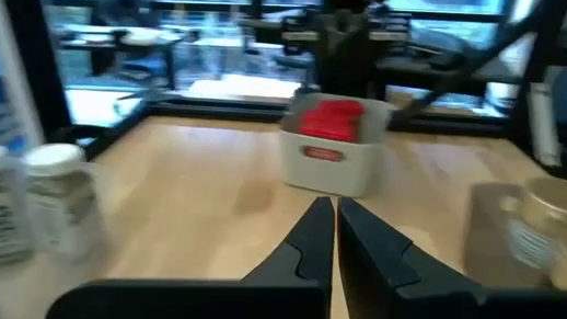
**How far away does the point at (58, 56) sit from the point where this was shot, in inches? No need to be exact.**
49 inches

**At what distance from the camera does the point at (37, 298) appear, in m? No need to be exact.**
0.31 metres

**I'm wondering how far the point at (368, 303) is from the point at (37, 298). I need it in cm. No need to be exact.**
35 centimetres

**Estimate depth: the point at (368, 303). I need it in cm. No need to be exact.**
7 centimetres

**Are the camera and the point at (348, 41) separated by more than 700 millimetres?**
No

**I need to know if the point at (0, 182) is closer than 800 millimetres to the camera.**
Yes

